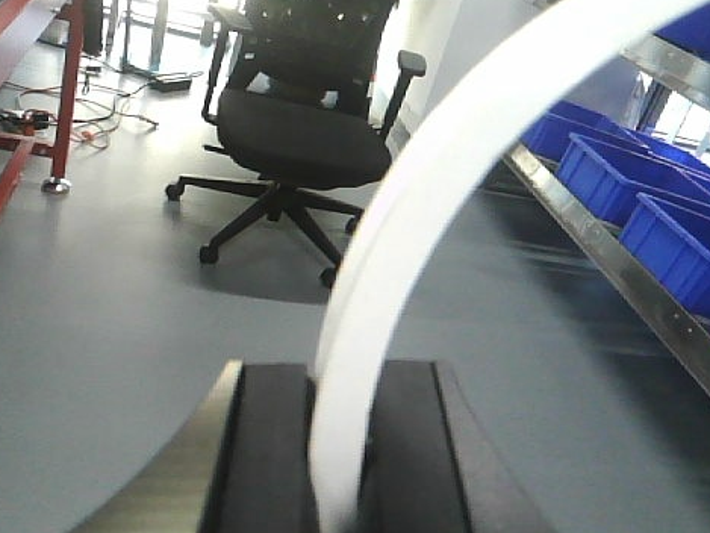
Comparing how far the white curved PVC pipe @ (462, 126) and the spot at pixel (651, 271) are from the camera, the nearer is the white curved PVC pipe @ (462, 126).
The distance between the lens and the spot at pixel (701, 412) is 2.16 meters.
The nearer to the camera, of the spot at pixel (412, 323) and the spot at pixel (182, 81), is the spot at pixel (412, 323).
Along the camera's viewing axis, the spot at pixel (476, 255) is 2.55 meters out.
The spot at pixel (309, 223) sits 2.17 meters from the camera.
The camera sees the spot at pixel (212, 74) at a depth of 2.02 meters.
